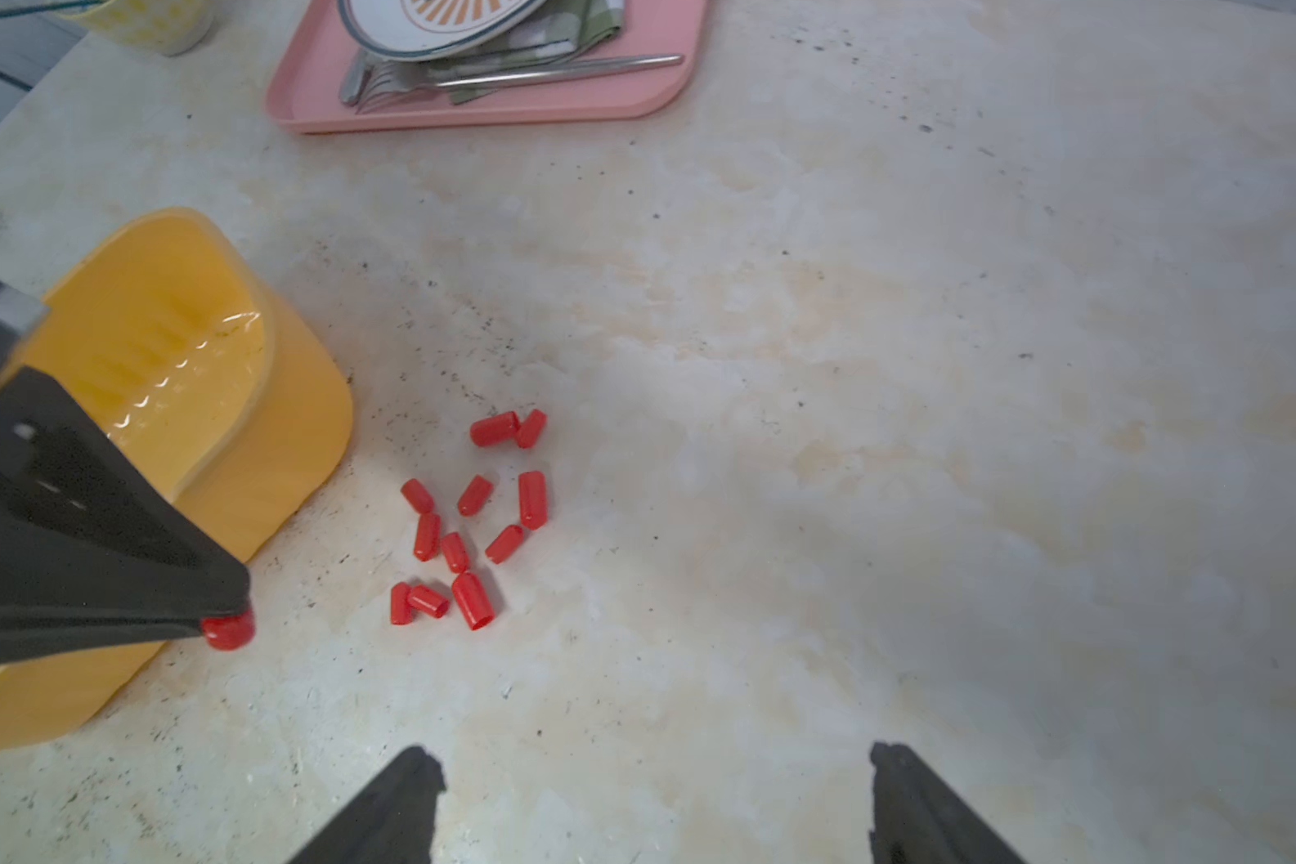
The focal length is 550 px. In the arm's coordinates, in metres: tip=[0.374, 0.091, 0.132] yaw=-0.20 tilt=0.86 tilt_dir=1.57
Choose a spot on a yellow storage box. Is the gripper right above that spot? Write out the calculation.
Yellow storage box: pixel (222, 364)
Spot straight below the gripper: (732, 708)
Gap right in the image: about -0.288 m
Gap up in the image: about 0.163 m
Image right, in the arm's axes = (cos(yaw), sin(yaw)) = (cos(-0.20), sin(-0.20)) = (0.980, -0.199)
Image up, in the arm's axes = (-sin(yaw), cos(yaw)) = (0.199, 0.980)
Move = gap right * image right + gap up * image up = -0.288 * (0.980, -0.199) + 0.163 * (0.199, 0.980) = (-0.250, 0.217) m
New position = tip + move = (0.374, 0.091) + (-0.250, 0.217) = (0.124, 0.308) m
Distance to move = sqrt((-0.250)^2 + 0.217^2) = 0.331 m
Lined up (within 0.02 m)? 0.331 >= 0.02, so no
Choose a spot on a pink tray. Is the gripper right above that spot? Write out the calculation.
Pink tray: pixel (648, 84)
Spot straight below the gripper: (732, 708)
Gap right in the image: about -0.035 m
Gap up in the image: about 0.304 m
Image right, in the arm's axes = (cos(yaw), sin(yaw)) = (cos(-0.20), sin(-0.20)) = (0.980, -0.199)
Image up, in the arm's axes = (-sin(yaw), cos(yaw)) = (0.199, 0.980)
Move = gap right * image right + gap up * image up = -0.035 * (0.980, -0.199) + 0.304 * (0.199, 0.980) = (0.026, 0.305) m
New position = tip + move = (0.374, 0.091) + (0.026, 0.305) = (0.400, 0.396) m
Distance to move = sqrt(0.026^2 + 0.305^2) = 0.306 m
Lined up (within 0.02 m)? 0.306 >= 0.02, so no
